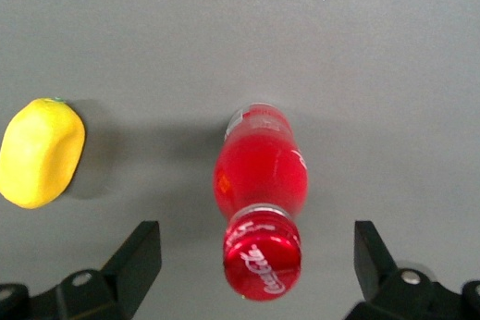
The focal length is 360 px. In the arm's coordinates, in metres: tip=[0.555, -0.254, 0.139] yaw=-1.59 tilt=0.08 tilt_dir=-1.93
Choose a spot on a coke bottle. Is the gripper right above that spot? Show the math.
Coke bottle: pixel (259, 195)
Spot straight below the gripper: (252, 230)
Gap right in the picture: about 0.004 m
Gap up in the picture: about 0.019 m
Picture right, in the arm's axes = (cos(yaw), sin(yaw)) = (cos(-1.59), sin(-1.59)) = (-0.019, -1.000)
Picture up, in the arm's axes = (-sin(yaw), cos(yaw)) = (1.000, -0.019)
Move = gap right * picture right + gap up * picture up = 0.004 * (-0.019, -1.000) + 0.019 * (1.000, -0.019) = (0.019, -0.004) m
New position = tip + move = (0.555, -0.254) + (0.019, -0.004) = (0.574, -0.258) m
Length of the move = sqrt(0.019^2 + (-0.004)^2) = 0.019 m
Lined up (within 0.02 m)? 0.019 < 0.02, so yes
